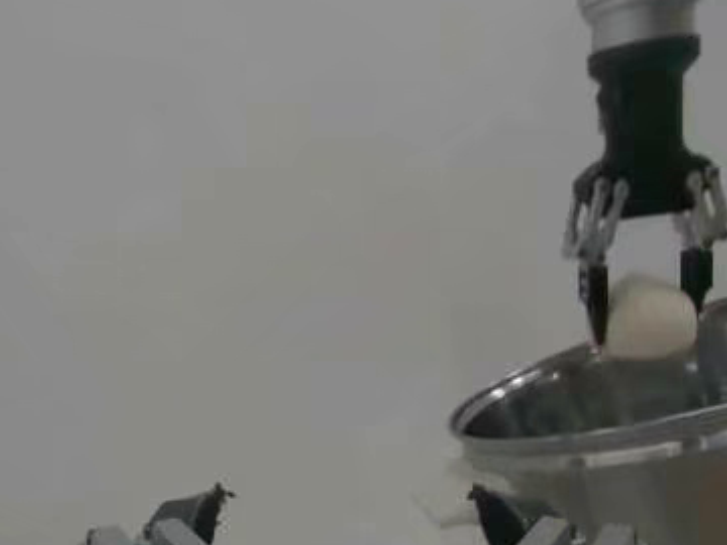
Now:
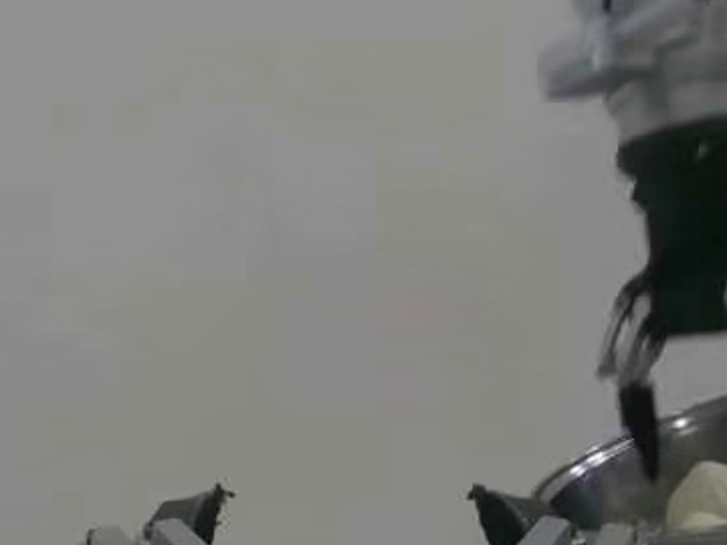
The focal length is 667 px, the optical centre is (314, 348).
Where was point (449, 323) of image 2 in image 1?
[385, 255]
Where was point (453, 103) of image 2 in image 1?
[395, 32]
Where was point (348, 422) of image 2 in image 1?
[285, 351]
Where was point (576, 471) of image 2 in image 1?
[497, 393]
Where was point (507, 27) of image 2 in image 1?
out of view
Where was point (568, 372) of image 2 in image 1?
[498, 304]
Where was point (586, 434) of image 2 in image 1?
[512, 364]
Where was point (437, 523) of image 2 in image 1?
[369, 448]
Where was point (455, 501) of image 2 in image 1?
[387, 427]
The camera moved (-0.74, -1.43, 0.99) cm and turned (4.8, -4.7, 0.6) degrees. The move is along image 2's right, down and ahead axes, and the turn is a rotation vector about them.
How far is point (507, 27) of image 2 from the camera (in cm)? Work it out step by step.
Same point in image 1: out of view, so can't triangulate
Depth ≈ 63.2 cm
